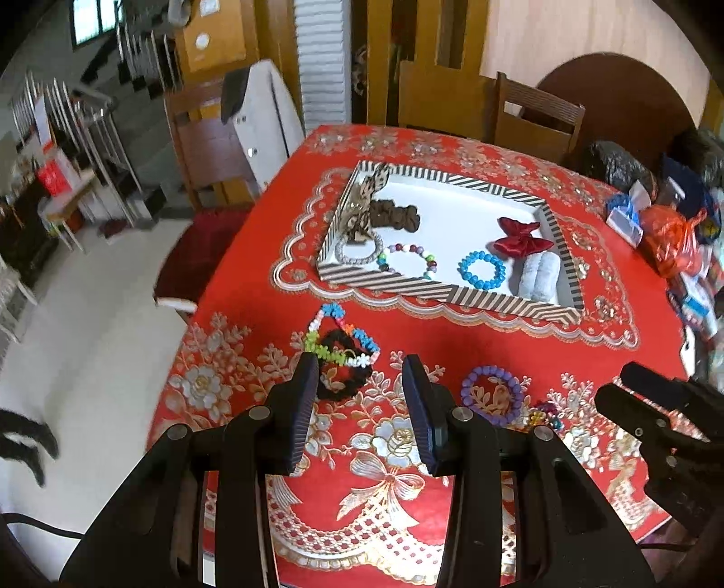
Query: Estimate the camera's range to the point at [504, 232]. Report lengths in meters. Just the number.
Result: 0.376
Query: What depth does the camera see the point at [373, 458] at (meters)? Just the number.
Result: 0.216
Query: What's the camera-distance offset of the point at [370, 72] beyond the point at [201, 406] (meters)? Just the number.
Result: 0.578
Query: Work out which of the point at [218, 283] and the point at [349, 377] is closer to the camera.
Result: point at [349, 377]
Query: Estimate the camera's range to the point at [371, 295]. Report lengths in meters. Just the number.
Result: 0.314
